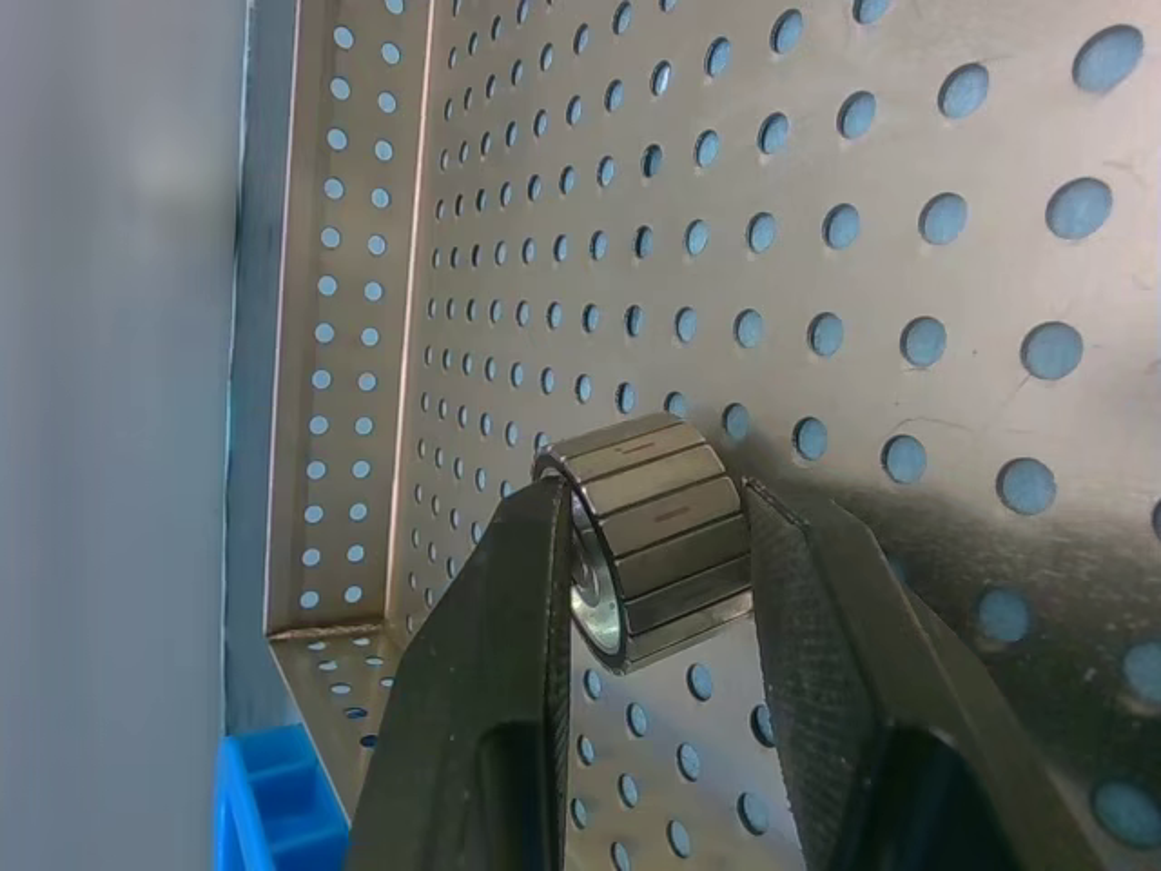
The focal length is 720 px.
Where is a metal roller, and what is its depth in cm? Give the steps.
Location: (659, 521)
Edges: (618, 425), (682, 645)
Span in pixels = sqrt((682 - 618)^2 + (645 - 425)^2) = 229 px
Physical span: about 3.2 cm
Depth = focal length * physical span / span in pixels = 720 * 3.2 / 229 = 10.1 cm
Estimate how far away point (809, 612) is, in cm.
7.3
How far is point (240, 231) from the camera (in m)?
0.484
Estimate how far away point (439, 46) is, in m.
0.219
